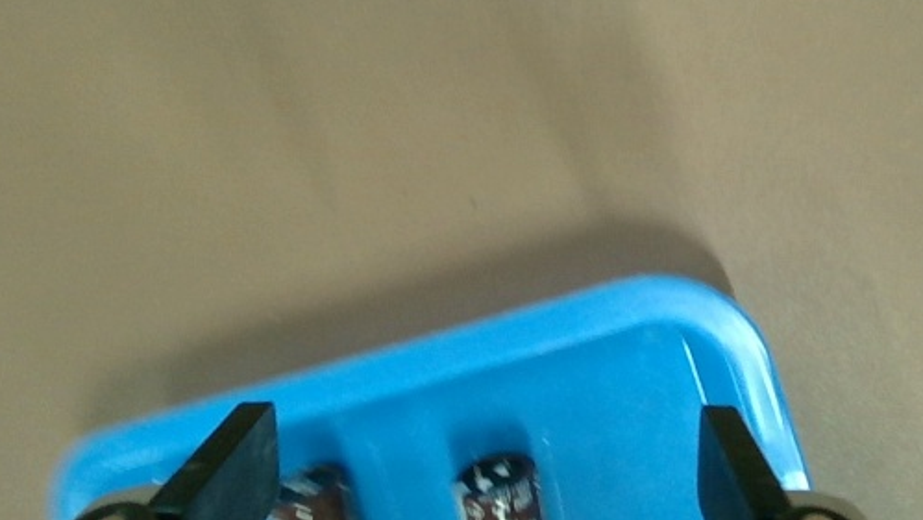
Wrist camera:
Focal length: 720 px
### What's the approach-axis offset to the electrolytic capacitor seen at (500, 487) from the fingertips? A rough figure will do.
3in in the pointing direction.

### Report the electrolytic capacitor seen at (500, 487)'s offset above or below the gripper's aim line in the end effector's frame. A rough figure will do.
Move 2in down.

